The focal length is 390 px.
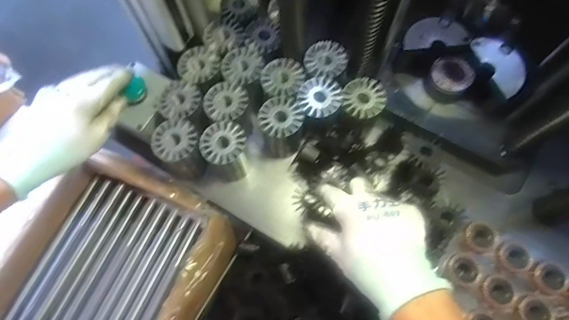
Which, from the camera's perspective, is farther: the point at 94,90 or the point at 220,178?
the point at 220,178

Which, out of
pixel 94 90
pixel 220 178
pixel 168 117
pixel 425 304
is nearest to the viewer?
pixel 425 304

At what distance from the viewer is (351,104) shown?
0.470m

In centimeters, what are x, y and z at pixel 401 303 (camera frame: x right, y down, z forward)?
(9.5, 11.6, 31.5)

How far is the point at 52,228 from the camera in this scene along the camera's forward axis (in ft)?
1.707

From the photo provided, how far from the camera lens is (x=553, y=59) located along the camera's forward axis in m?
0.431

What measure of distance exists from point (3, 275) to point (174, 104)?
0.971 ft

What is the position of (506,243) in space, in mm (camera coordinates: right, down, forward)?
(266, 101, 467)

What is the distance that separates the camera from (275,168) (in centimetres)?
53.1

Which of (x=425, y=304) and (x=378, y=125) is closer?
(x=425, y=304)

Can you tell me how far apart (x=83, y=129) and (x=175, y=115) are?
111 mm

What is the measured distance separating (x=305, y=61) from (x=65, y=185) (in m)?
0.351

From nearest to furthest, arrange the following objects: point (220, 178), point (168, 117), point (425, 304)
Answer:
1. point (425, 304)
2. point (168, 117)
3. point (220, 178)

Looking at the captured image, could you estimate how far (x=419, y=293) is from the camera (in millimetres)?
316

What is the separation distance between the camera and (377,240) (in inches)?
13.48

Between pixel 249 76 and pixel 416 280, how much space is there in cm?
30.3

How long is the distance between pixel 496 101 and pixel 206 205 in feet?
1.308

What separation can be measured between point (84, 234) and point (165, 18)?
30.0cm

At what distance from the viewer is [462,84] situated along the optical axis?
0.490 metres

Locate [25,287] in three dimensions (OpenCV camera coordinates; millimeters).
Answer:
(-340, 167, 510)

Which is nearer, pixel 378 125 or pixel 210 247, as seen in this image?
pixel 210 247

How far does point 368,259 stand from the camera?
340 mm

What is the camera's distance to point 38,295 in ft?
1.623
